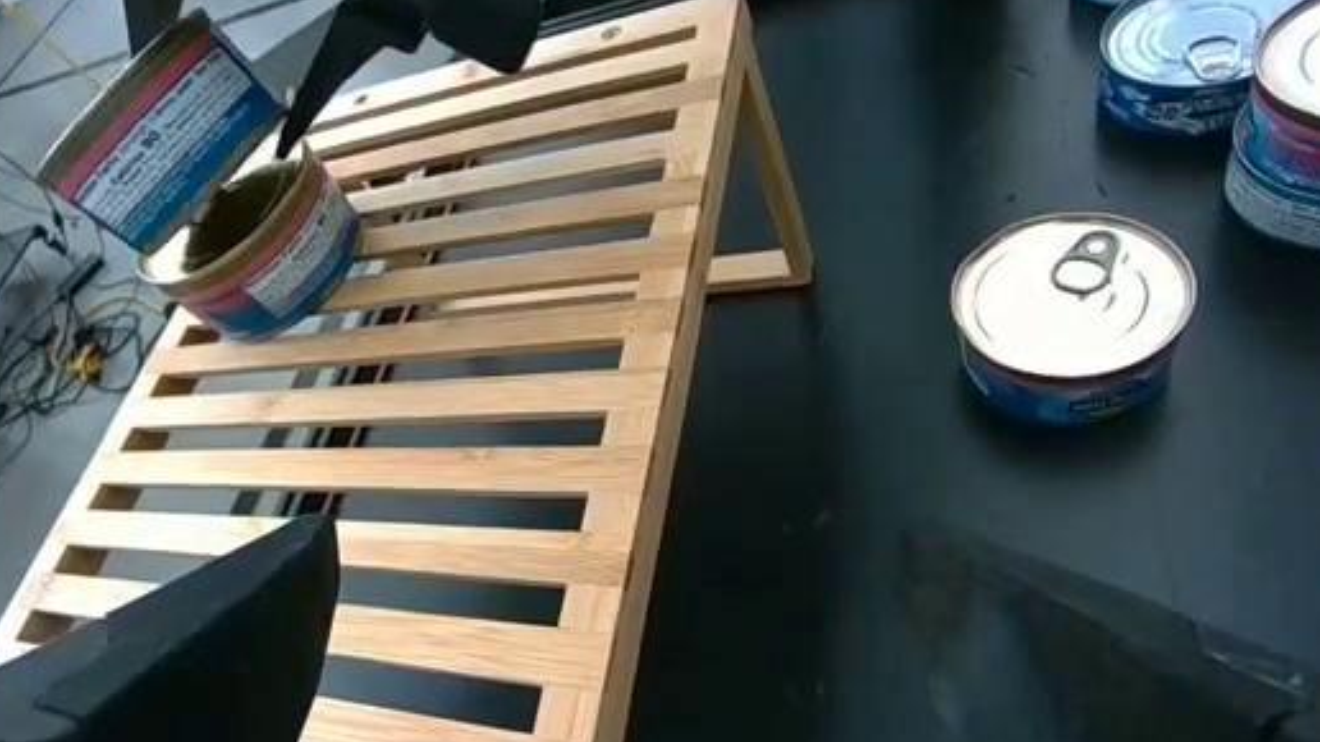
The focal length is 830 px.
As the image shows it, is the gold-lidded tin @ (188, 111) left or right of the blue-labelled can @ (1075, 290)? Left.
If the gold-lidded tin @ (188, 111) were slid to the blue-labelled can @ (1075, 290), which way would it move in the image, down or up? Down.
